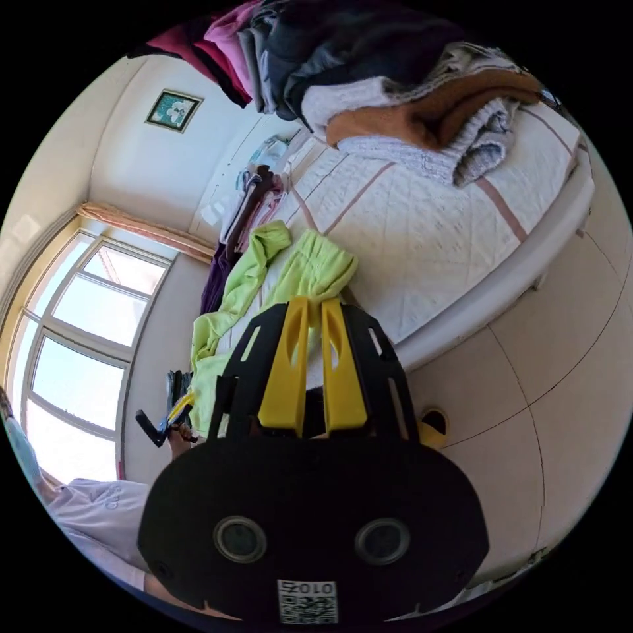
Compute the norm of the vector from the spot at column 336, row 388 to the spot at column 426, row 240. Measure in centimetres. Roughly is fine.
16 cm
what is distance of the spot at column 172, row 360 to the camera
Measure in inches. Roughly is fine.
52 in
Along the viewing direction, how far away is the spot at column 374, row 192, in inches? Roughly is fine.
8 in
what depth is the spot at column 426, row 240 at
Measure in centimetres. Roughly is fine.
15 cm
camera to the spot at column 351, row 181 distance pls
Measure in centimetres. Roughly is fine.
25 cm
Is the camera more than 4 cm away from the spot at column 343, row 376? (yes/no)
yes
